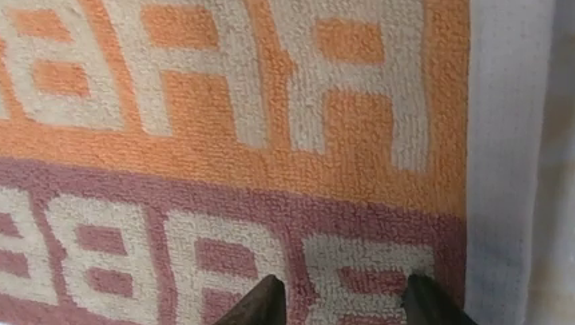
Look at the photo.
Compared with the point at (495,147), is the point at (110,113) farther from the camera? Answer: yes
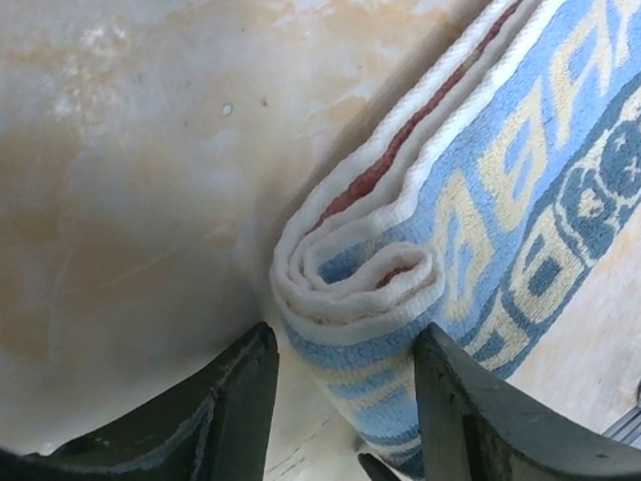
Compared with the point at (608,257), is the point at (368,195) farther from the camera? Answer: no
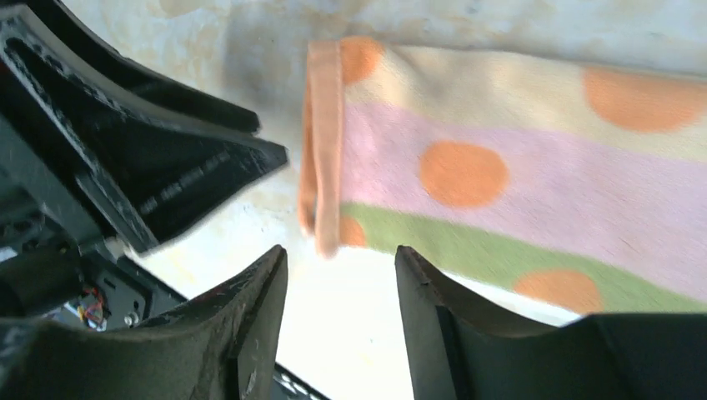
Compared with the point at (241,362), is the point at (547,322) farther from the camera? Answer: yes
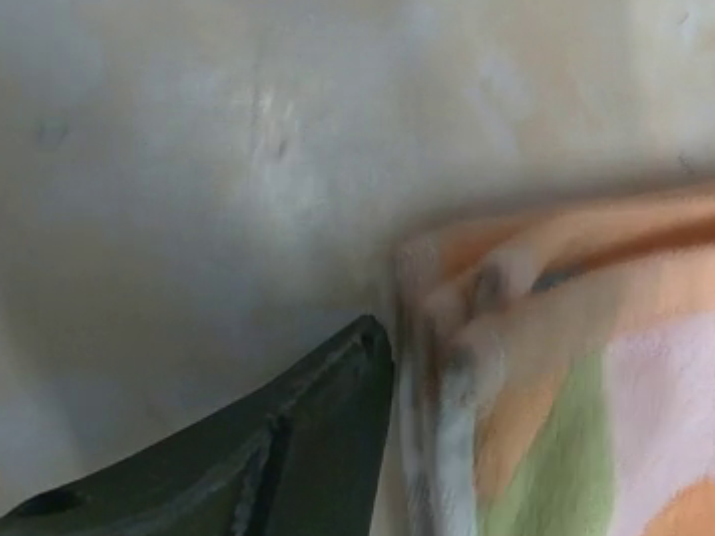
Compared with the point at (167,75), is the point at (521,59) farther from the camera? Answer: yes
